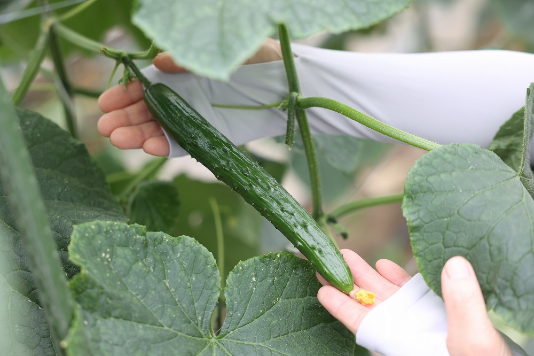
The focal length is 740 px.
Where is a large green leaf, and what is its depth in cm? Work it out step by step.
Location: (186, 298)
Edges: (72, 281), (352, 337)
Apparent span = sqrt((352 - 72)^2 + (337 - 281)^2) = 286 px
Real span ≈ 19.5 cm
Depth = focal length * real span / apparent span = 740 * 19.5 / 286 = 50.5 cm
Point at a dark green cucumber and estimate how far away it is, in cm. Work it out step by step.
Location: (249, 183)
Edges: (146, 86), (353, 284)
Apparent span = sqrt((353 - 146)^2 + (284 - 86)^2) = 286 px
Real span ≈ 22.8 cm
Depth = focal length * real span / apparent span = 740 * 22.8 / 286 = 59.0 cm
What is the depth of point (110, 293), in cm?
47.7
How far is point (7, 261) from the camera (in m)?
0.52
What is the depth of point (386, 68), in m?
0.69
